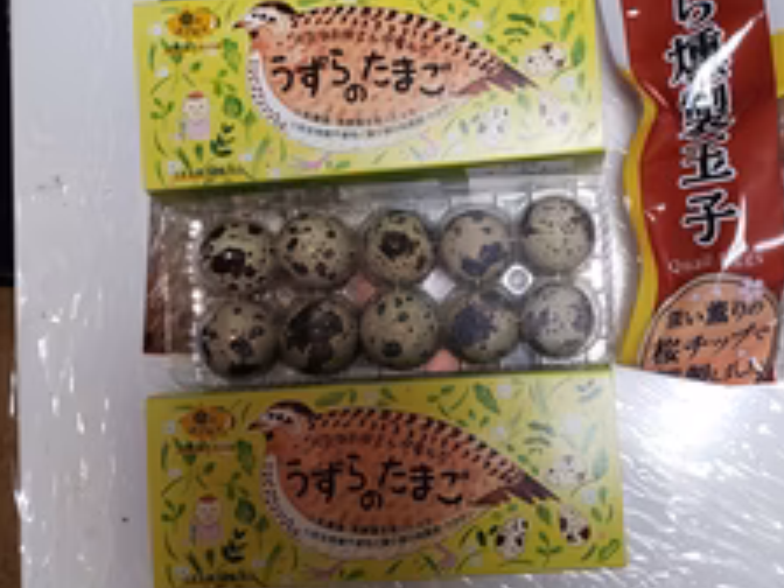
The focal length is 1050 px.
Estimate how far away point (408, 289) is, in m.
0.331
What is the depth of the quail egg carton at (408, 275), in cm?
34.8
